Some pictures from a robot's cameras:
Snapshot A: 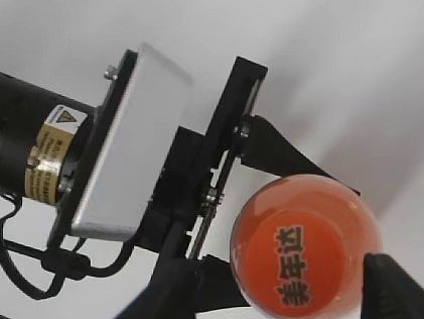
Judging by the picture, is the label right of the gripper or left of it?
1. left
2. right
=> 1.
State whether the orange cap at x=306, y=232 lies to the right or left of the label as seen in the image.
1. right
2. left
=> 1.
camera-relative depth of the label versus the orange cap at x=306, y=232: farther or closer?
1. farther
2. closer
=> 1.
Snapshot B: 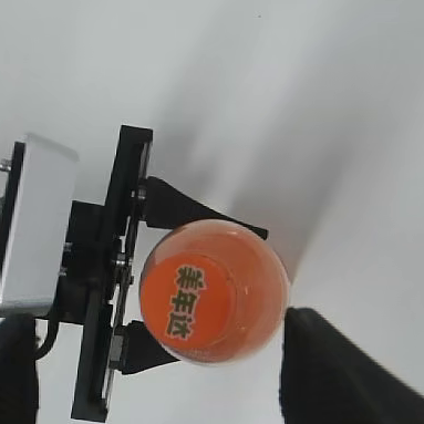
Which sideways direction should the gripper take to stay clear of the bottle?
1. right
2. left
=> 2.
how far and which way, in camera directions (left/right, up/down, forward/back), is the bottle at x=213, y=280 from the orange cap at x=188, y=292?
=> right 0.007m / up 0.004m / back 0.001m
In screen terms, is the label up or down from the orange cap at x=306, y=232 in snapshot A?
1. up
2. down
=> 1.
